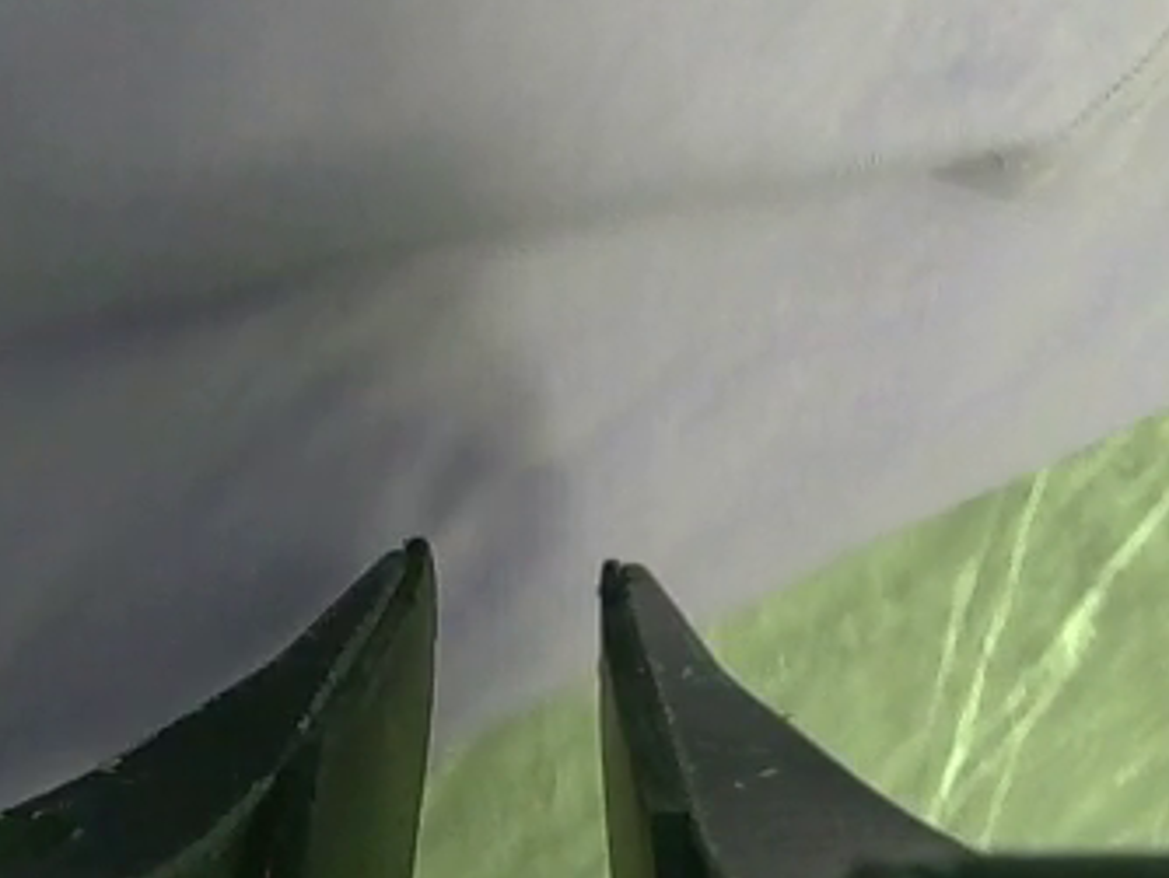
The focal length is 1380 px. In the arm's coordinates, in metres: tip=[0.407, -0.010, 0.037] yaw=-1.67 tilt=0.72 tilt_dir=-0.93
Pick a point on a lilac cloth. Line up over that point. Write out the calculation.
Lilac cloth: pixel (505, 29)
Going straight down, the gripper lands at: (413, 498)
Gap right in the image ≈ 0.012 m
Gap up in the image ≈ 0.055 m
Image right, in the arm's axes = (cos(yaw), sin(yaw)) = (cos(-1.67), sin(-1.67)) = (-0.099, -0.995)
Image up, in the arm's axes = (-sin(yaw), cos(yaw)) = (0.995, -0.099)
Move = gap right × image right + gap up × image up = 0.012 × (-0.099, -0.995) + 0.055 × (0.995, -0.099) = (0.054, -0.017) m
Goal = tip + move = (0.407, -0.010) + (0.054, -0.017) = (0.461, -0.027) m
Distance to move = √(0.054² + (-0.017)²) = 0.057 m
Lined up before the move (within 0.02 m)? 0.057 ≥ 0.02, so no
